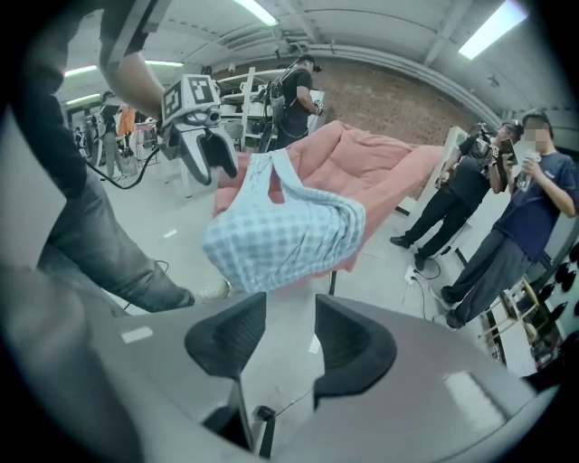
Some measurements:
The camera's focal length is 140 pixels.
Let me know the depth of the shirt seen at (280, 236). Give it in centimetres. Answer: approx. 21.9 cm
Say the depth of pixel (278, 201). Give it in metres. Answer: approx. 0.655 m
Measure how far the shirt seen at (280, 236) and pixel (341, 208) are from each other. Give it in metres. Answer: approx. 0.144 m
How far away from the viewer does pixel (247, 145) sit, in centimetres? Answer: approx. 266.0 cm
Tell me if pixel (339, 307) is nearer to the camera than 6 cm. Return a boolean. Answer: false
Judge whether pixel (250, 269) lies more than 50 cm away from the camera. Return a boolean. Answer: false
